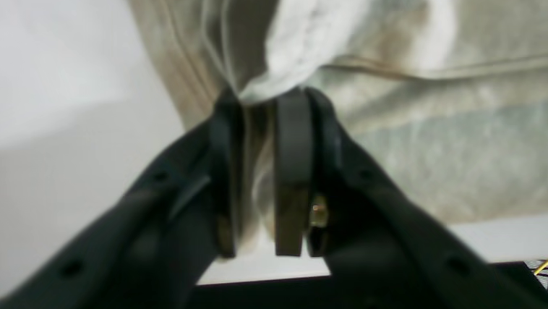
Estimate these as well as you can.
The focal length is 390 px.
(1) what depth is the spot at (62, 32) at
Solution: 142mm, roughly.
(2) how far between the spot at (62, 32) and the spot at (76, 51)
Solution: Around 8mm, point to point.
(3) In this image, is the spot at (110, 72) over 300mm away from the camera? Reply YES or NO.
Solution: NO
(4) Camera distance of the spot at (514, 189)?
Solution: That's 140mm.
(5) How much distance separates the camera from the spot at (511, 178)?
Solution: Approximately 138mm.
